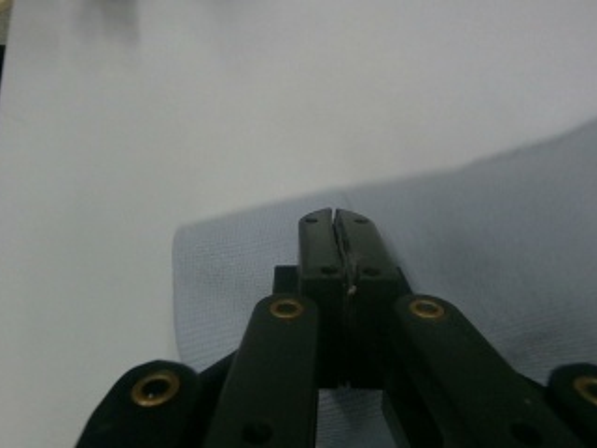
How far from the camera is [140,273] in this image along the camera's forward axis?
0.536ft

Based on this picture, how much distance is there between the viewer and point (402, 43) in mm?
207

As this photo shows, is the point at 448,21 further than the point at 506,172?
Yes

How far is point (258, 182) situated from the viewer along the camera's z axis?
0.584ft

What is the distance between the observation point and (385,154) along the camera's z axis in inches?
7.03

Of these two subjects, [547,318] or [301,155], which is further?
[301,155]

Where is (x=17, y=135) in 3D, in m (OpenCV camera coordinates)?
(-0.144, -0.046, 0.204)

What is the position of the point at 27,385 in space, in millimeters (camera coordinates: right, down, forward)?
(-100, 60, 148)

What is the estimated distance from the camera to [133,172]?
0.612ft

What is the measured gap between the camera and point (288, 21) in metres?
0.223

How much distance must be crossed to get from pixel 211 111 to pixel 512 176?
0.452 feet

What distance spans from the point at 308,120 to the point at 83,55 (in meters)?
0.141

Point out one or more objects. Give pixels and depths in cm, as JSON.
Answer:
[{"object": "cloth", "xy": [551, 243], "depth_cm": 12.8}]

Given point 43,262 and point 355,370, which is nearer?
point 355,370

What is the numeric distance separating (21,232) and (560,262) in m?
0.210

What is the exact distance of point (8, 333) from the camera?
157mm

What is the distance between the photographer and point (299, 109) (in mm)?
194

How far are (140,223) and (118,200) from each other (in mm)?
17
